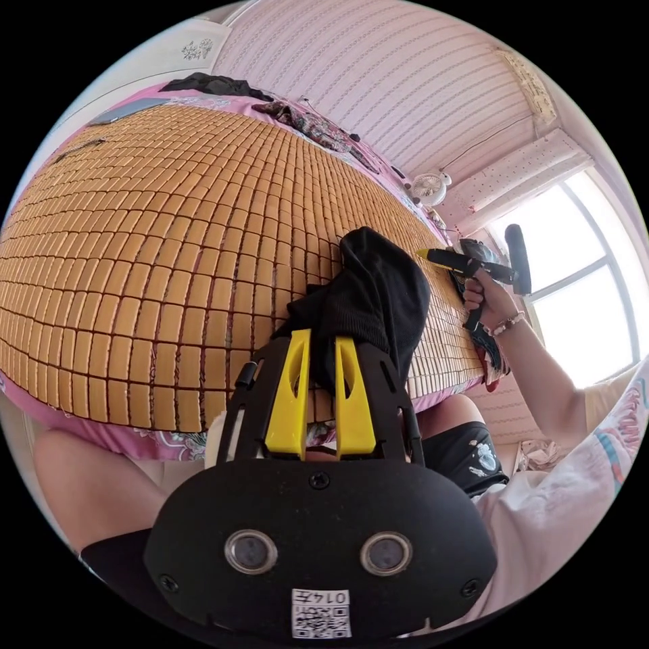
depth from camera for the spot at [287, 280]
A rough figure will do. 244 mm
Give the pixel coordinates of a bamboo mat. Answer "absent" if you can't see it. [169, 270]
